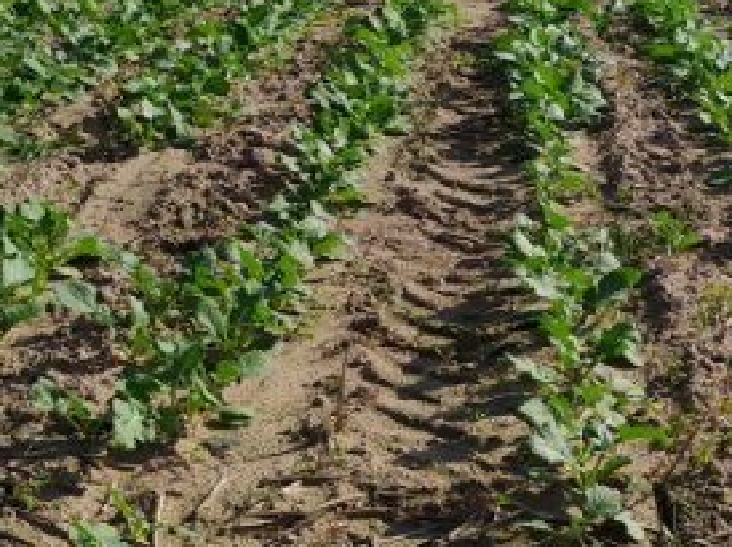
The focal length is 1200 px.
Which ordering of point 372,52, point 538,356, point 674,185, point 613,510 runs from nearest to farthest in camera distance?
point 613,510 → point 538,356 → point 674,185 → point 372,52

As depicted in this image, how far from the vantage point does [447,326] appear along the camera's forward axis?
474cm

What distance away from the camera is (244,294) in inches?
174

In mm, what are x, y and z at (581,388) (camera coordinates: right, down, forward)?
(704, 377, 3880)

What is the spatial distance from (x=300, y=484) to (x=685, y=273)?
2.14 m

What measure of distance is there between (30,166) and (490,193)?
2499 mm

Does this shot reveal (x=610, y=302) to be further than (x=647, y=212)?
No

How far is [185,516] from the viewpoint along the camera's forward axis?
11.7 ft

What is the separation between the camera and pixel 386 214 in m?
5.97

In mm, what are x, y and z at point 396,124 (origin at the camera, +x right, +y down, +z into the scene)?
(191, -891, 7199)

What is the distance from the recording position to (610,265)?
189 inches

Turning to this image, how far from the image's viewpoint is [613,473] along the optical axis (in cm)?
359

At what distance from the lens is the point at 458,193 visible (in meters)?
6.33

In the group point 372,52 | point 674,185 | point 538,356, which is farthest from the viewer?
point 372,52

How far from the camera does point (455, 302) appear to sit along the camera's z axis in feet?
16.4

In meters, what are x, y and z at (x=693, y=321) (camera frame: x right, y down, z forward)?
(1.27, 0.19, 4.54)

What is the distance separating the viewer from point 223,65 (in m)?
8.34

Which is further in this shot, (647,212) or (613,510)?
(647,212)

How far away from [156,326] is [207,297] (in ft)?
1.35

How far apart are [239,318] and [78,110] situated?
4.05 m

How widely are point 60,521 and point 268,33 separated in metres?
6.31

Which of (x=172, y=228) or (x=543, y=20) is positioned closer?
(x=172, y=228)

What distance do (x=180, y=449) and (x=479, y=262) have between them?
6.26 feet
